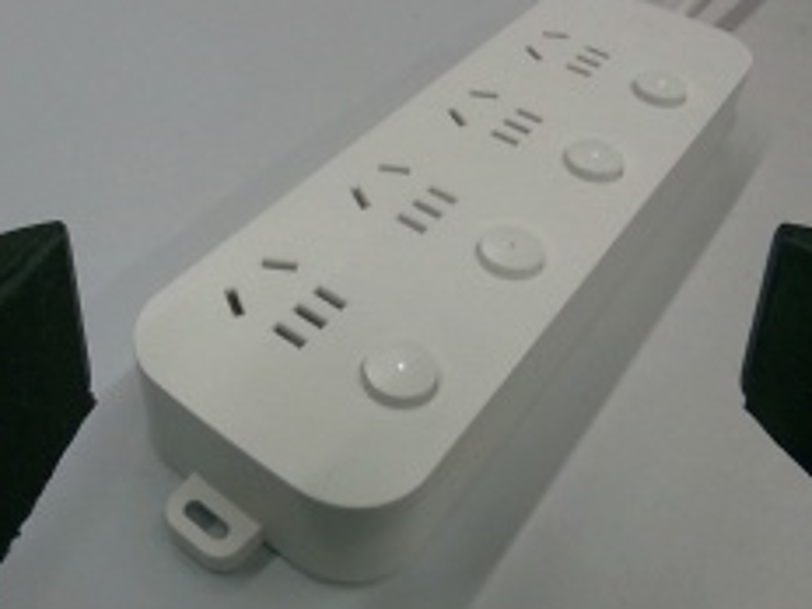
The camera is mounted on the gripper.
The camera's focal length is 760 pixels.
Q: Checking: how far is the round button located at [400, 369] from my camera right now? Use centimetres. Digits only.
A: 14.6
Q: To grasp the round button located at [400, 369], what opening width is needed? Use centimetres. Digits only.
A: 1.5
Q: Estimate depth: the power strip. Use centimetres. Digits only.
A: 15.1
